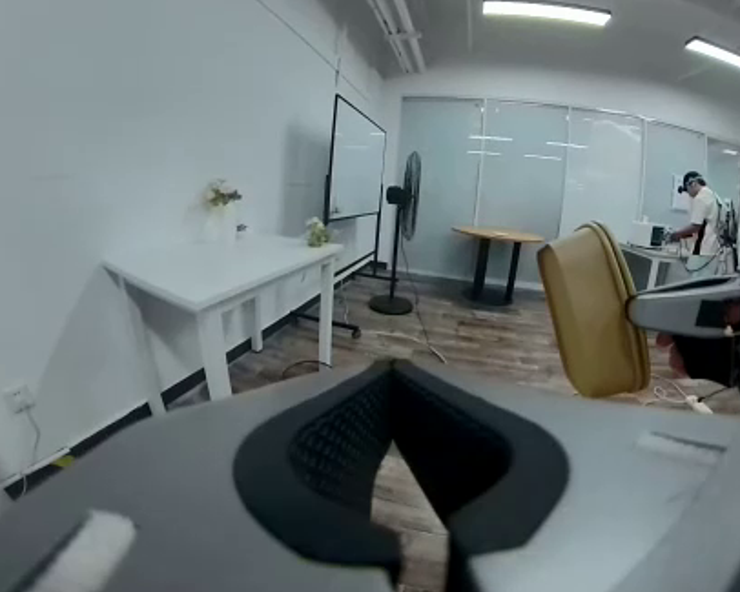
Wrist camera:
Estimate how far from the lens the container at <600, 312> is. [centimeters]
~18.2cm

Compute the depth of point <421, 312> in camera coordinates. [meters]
~2.604m

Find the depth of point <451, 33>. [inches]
~100.0in

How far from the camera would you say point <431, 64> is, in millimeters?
~2783mm

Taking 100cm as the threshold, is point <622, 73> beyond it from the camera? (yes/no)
yes

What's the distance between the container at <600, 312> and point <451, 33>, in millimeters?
~4336mm

